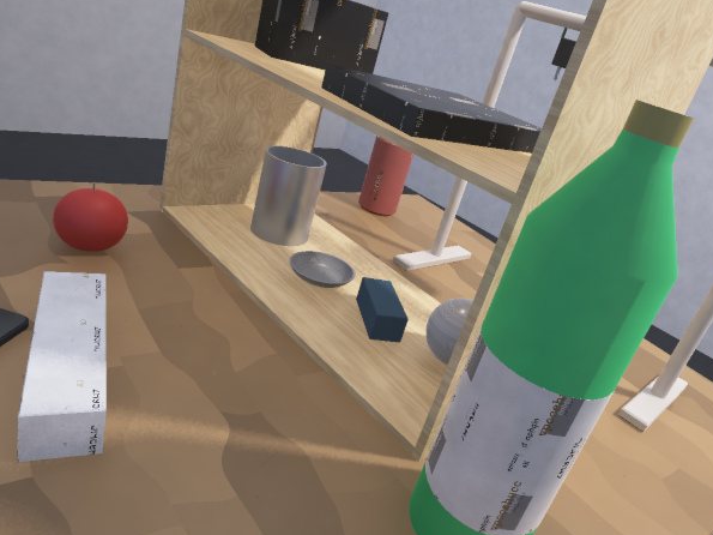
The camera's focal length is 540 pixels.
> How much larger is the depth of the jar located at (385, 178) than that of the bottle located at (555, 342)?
about 0.638 meters
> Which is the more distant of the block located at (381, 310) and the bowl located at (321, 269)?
the bowl
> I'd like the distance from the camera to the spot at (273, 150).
about 0.730 meters
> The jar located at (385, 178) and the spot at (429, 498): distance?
about 0.636 meters
